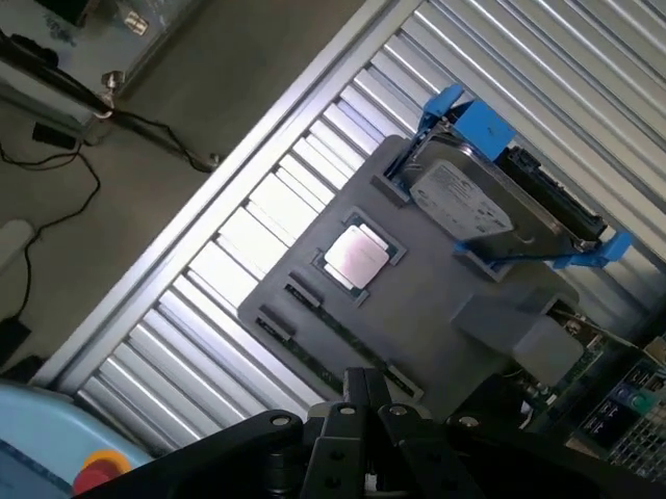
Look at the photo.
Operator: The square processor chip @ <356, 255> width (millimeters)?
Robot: 43 millimetres.
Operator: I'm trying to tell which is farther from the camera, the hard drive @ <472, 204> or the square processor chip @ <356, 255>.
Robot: The square processor chip.
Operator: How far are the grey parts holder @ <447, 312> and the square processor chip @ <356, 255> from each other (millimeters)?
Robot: 93 millimetres.
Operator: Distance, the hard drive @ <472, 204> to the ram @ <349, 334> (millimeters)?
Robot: 156 millimetres.
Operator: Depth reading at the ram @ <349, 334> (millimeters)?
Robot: 347 millimetres.
